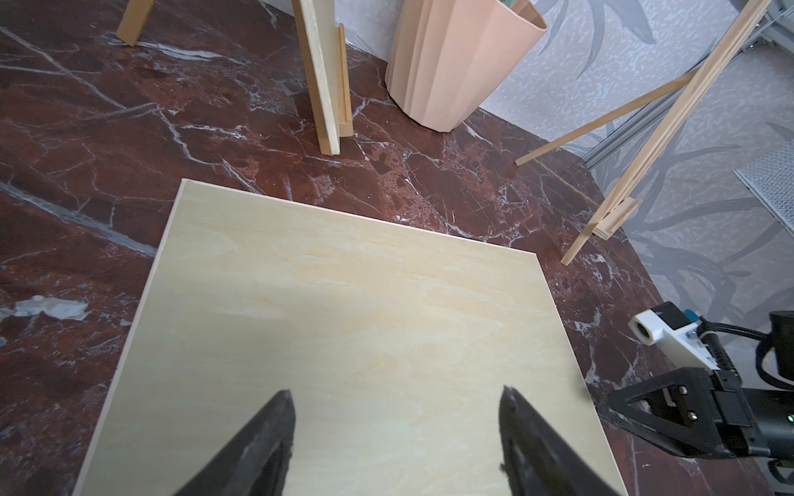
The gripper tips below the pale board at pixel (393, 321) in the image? yes
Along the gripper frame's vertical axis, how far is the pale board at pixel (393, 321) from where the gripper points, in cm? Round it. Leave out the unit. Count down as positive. 9
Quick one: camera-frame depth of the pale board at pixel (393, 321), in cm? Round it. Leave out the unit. 27
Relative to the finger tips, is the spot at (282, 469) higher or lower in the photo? lower
